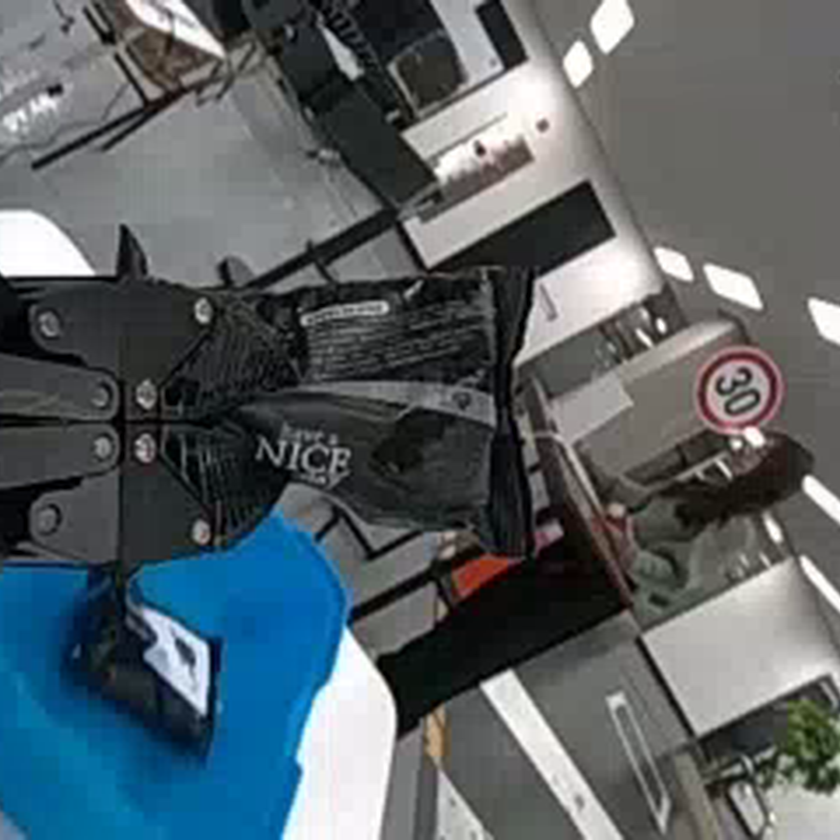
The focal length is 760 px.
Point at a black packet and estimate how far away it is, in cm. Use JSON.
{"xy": [141, 659], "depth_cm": 42.7}
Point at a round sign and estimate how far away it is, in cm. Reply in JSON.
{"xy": [740, 379], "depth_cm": 380.8}
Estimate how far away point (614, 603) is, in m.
1.931
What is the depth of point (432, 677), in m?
2.069
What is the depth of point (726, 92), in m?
4.423
